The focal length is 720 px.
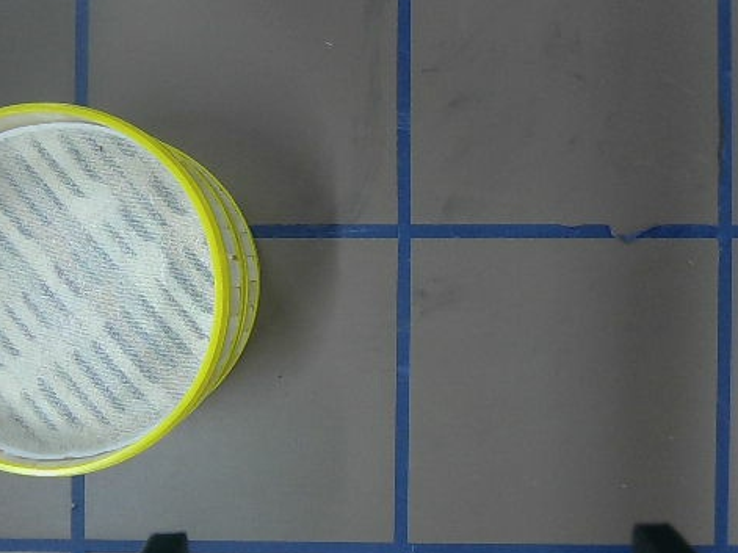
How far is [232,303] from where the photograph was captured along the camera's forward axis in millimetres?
431

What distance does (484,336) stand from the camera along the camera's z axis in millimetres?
543

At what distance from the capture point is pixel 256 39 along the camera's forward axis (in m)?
0.539

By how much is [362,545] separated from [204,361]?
0.222 meters

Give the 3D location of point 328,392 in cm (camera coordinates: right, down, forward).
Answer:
(-3.1, 8.7, 54.4)

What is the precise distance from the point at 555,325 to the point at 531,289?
32 millimetres

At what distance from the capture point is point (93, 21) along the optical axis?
53.9cm

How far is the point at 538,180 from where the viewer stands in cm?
54.0

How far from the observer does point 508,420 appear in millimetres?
544

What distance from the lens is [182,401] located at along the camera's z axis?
41.2 cm

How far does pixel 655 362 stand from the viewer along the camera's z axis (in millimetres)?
543

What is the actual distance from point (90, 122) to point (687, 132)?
16.47 inches

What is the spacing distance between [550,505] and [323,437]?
0.177 metres

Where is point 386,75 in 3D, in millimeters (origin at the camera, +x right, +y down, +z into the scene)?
(13, -150, 539)

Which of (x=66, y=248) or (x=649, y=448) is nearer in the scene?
(x=66, y=248)

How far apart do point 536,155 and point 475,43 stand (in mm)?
95

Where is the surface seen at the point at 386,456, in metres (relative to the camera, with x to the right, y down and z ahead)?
(0.013, 0.135, 0.545)

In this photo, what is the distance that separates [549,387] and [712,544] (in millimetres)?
169

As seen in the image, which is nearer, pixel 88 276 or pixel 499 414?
pixel 88 276

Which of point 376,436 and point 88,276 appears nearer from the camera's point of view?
point 88,276

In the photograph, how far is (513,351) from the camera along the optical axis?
543mm
